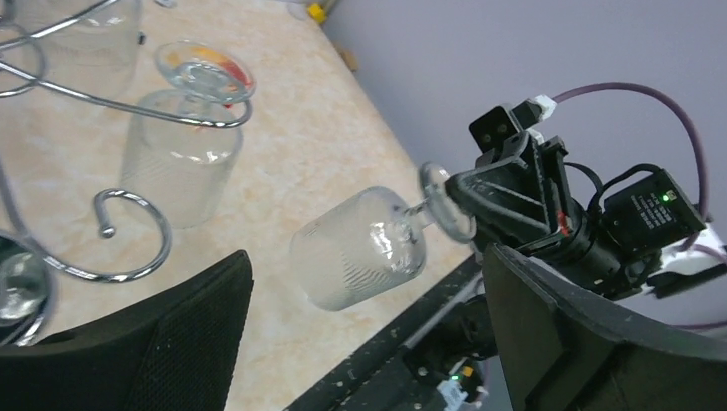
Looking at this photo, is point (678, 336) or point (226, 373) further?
point (226, 373)

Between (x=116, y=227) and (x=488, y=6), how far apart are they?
2.483 feet

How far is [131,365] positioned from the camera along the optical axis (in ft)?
0.243

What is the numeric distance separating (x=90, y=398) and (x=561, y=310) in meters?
0.085

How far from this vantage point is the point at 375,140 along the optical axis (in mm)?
921

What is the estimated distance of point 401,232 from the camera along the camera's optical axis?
0.869 ft

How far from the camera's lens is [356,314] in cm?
65.8

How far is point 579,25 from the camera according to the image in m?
0.755

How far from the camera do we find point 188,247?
0.550m

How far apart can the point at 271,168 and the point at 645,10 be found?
0.666 metres

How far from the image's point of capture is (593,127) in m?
0.785

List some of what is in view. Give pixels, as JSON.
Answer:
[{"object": "glass", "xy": [361, 250]}]

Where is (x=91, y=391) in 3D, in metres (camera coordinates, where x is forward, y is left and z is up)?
(0.064, 0.040, -0.027)

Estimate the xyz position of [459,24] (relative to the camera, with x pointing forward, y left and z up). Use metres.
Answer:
(0.886, -0.199, 0.376)

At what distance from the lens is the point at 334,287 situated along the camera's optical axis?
282 millimetres

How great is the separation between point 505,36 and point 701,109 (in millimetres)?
358

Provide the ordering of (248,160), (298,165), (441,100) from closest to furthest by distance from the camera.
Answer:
(248,160) → (298,165) → (441,100)

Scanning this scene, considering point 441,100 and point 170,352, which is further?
point 441,100
